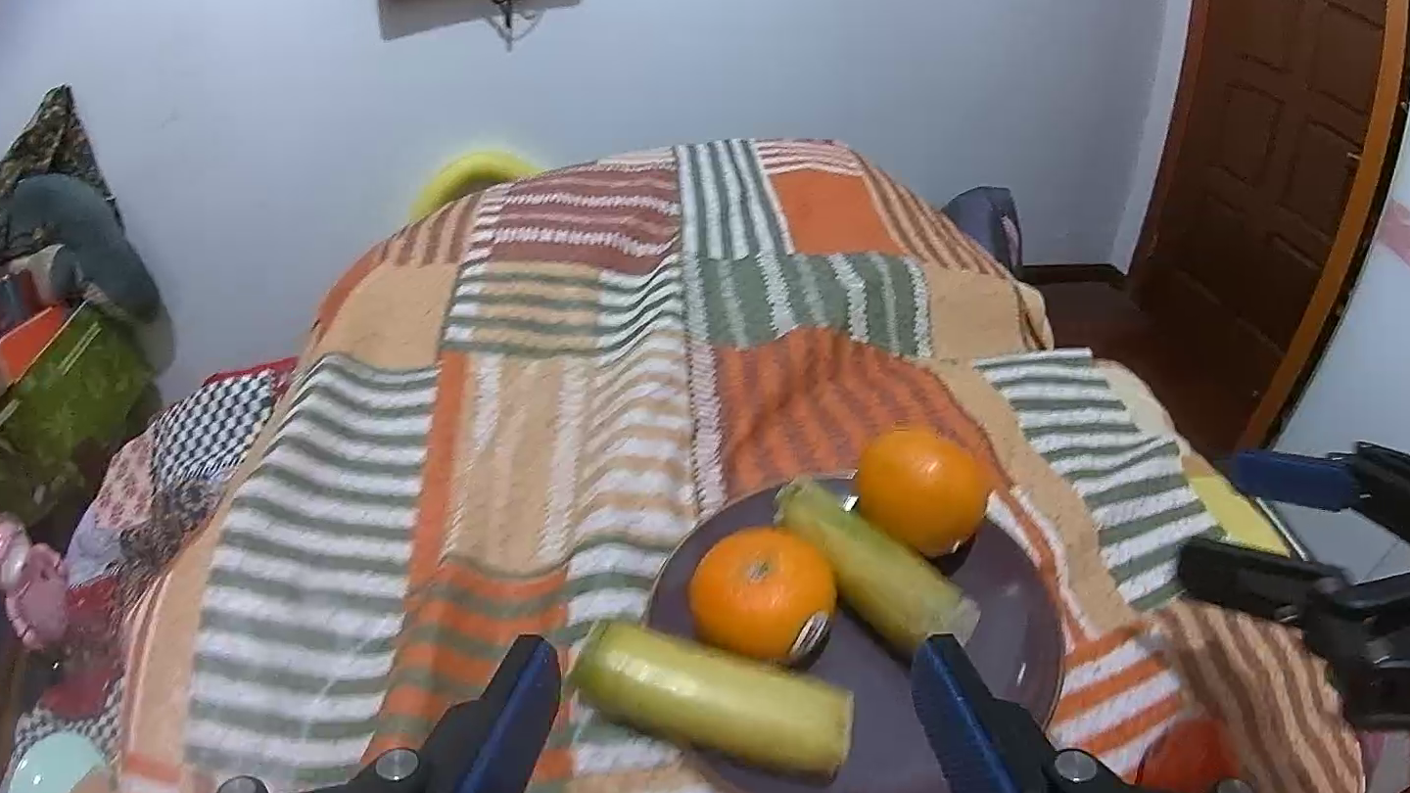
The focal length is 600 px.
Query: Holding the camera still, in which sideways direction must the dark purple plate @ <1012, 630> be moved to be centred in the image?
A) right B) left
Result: B)
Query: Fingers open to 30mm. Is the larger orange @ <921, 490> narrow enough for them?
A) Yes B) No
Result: B)
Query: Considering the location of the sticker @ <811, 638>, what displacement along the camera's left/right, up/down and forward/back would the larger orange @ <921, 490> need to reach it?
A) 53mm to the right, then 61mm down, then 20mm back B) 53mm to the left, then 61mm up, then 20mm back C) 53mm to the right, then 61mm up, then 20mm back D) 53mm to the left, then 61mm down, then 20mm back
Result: D)
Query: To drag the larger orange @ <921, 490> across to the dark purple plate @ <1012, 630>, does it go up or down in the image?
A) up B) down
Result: B)
